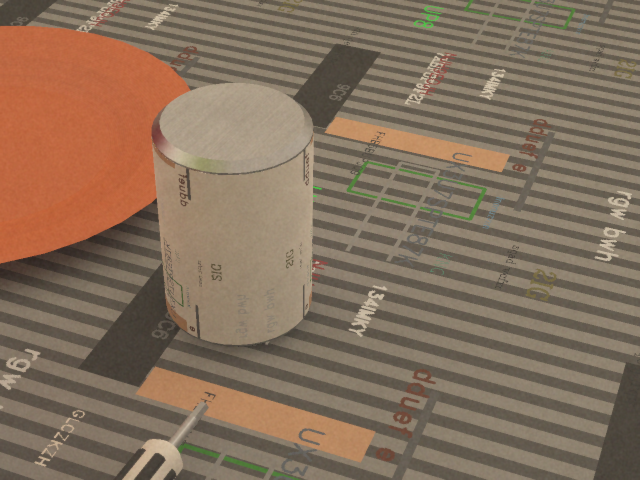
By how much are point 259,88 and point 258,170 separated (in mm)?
63

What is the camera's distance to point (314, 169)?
0.713 meters

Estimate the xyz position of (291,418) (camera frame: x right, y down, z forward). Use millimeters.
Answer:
(-13, 82, 554)

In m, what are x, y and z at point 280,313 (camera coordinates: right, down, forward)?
(-0.019, 0.035, 0.583)

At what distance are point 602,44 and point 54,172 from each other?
0.388 m

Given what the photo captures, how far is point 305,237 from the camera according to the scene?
57.3 centimetres

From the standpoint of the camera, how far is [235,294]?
56.6 centimetres

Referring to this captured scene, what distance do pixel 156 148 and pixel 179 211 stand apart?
0.030 metres

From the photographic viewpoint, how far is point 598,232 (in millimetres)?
668

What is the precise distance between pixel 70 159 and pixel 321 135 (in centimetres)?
15.2

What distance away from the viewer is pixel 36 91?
77.2 centimetres

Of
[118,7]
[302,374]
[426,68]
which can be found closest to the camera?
[302,374]

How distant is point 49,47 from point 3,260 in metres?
0.230

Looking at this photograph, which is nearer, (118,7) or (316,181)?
(316,181)

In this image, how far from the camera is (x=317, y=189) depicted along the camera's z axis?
0.697 meters

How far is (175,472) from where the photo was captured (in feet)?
1.678

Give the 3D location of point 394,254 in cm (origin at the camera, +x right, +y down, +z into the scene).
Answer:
(4.0, 0.8, 65.1)

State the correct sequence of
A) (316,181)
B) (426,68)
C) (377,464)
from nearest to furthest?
1. (377,464)
2. (316,181)
3. (426,68)

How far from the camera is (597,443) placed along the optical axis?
0.544 m

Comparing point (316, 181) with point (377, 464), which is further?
point (316, 181)

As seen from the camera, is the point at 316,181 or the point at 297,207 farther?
the point at 316,181

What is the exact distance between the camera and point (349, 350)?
0.591 meters

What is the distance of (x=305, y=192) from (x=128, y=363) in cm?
12.1
